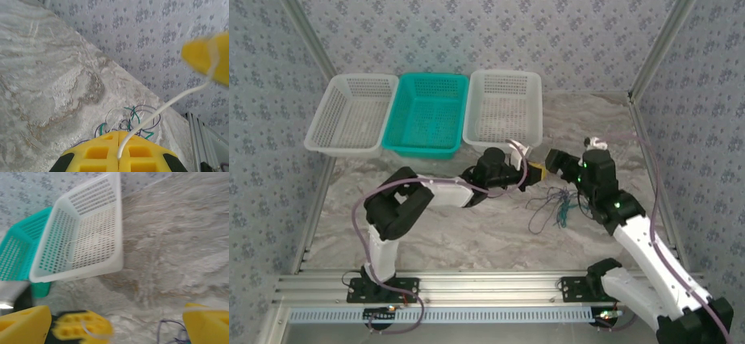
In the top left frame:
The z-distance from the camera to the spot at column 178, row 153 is 13.6 inches.
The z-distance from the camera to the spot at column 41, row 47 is 13.1 inches.
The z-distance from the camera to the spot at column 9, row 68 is 9.8 inches.
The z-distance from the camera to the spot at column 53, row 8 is 22.0 inches.
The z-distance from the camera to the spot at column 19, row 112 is 8.2 inches.
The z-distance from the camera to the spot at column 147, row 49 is 19.9 inches.
